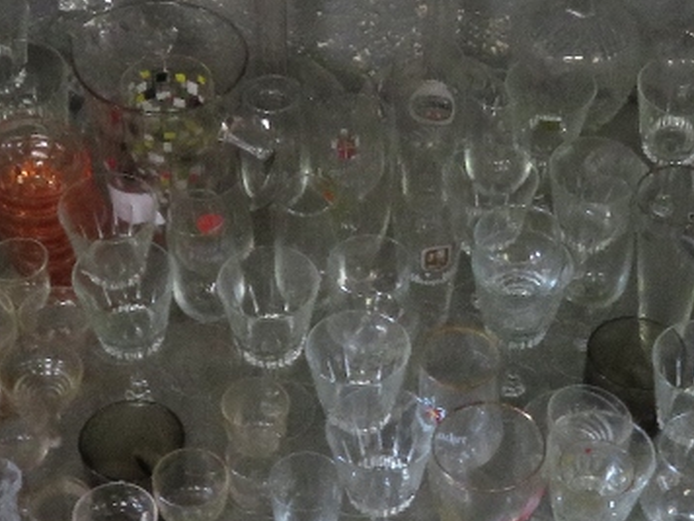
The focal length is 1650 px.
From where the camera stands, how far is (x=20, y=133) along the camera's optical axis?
164 centimetres

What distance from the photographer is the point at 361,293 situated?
5.06 ft

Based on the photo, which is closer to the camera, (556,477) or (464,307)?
(556,477)

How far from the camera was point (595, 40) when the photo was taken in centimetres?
173

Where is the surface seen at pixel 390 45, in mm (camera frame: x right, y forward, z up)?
(49, 1827, 238)

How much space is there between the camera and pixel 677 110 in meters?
1.72

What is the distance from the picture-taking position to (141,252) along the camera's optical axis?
156 centimetres

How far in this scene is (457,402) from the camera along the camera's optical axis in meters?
1.39

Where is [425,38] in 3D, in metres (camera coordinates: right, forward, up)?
(0.08, 1.75, 0.24)

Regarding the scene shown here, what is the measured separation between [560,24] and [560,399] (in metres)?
0.52

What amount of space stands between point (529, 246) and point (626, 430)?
244mm

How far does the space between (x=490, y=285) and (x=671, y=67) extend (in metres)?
0.40

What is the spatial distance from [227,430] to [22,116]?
0.40 metres

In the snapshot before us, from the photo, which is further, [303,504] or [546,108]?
[546,108]

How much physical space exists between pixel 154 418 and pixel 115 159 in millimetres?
276

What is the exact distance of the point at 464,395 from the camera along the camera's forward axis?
1393mm

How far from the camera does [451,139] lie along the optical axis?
167 centimetres

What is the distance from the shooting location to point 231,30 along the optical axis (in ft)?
5.78

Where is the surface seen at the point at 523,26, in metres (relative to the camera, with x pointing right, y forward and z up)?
(0.19, 1.79, 0.26)

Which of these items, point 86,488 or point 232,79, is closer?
point 86,488

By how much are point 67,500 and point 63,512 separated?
1cm
